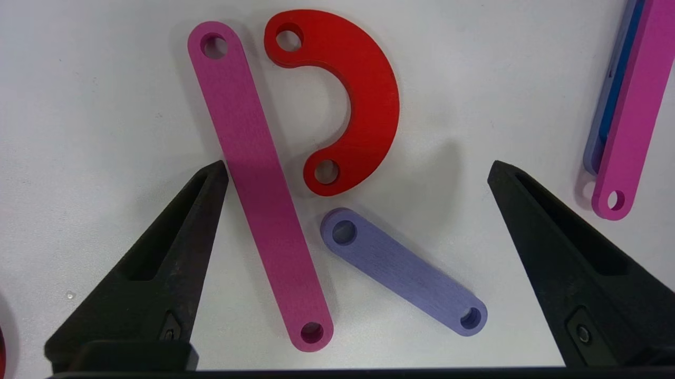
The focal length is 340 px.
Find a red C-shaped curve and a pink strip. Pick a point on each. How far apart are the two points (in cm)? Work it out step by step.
Red C-shaped curve: at (338, 49), depth ≈ 12.5 cm
Pink strip: at (223, 74), depth ≈ 11.7 cm
Offset in the image plane ≈ 4.2 cm
Depth offset = 12.5 − 11.7 = 0.8 cm
Total distance = √(offset in the image plane² + depth offset²) = √(4.2² + 0.8²) = 4.3 cm
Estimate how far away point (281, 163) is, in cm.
13.1
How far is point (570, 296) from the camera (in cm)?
8.1
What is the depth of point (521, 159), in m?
0.152
